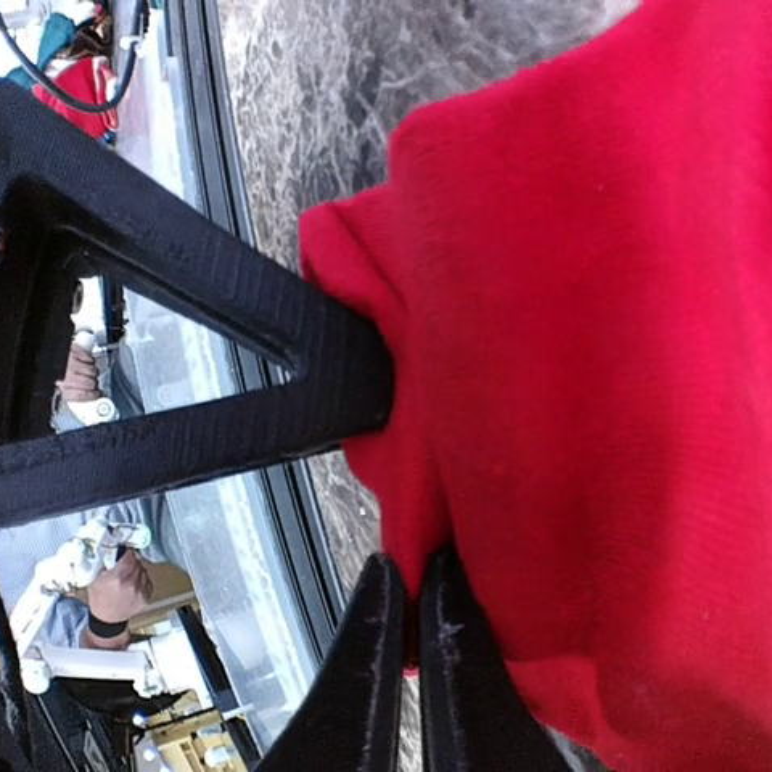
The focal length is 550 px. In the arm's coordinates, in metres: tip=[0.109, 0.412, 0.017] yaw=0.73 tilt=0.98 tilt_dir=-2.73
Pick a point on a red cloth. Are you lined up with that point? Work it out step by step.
Red cloth: at (642, 264)
Spot straight below the gripper: (417, 583)
Offset right in the image ≈ 0.025 m
Offset up in the image ≈ 0.049 m
Image right, in the arm's axes = (cos(yaw), sin(yaw)) = (cos(0.73), sin(0.73)) = (0.745, 0.667)
Image up, in the arm's axes = (-sin(yaw), cos(yaw)) = (-0.667, 0.745)
Move = offset right · image right + offset up · image up = 0.025 · (0.745, 0.667) + 0.049 · (-0.667, 0.745) = (-0.014, 0.053) m
Goal = tip + move = (0.109, 0.412) + (-0.014, 0.053) = (0.095, 0.465) m
Distance to move = √((-0.014)² + 0.053²) = 0.055 m
Lined up (within 0.02 m)? 0.055 ≥ 0.02, so no
